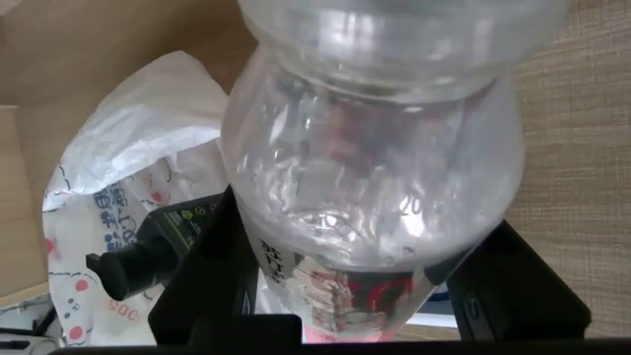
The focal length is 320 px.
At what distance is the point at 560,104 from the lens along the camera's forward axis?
183 mm

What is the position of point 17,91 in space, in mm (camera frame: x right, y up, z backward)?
(-475, 137, -517)

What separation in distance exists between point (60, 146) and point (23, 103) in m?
0.132

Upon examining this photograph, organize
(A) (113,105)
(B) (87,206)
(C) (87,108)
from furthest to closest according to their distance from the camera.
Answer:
(C) (87,108) → (B) (87,206) → (A) (113,105)

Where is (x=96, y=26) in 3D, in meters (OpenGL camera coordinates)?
(-0.278, 0.192, -0.411)

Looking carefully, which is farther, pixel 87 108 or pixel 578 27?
pixel 87 108

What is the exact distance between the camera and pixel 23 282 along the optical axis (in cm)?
53.1

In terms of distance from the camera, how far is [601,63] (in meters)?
0.172

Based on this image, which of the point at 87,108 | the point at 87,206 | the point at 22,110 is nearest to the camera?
the point at 87,206

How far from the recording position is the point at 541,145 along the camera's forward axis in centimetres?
18.9

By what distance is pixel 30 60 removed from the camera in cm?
51.0

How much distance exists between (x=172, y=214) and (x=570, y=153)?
0.254 metres

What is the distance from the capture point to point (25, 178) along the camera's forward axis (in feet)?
1.757

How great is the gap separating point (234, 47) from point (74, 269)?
0.275m

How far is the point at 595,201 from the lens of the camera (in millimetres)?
178

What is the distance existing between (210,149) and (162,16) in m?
0.163

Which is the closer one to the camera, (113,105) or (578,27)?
(578,27)

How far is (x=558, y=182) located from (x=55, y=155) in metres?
0.617

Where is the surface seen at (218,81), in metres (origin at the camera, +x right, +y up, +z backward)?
(-0.092, 0.092, -0.312)

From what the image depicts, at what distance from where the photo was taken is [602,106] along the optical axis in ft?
0.569

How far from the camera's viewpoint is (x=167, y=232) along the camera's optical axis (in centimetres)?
21.7

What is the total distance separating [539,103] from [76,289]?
0.419 metres

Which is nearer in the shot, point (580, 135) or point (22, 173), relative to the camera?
point (580, 135)
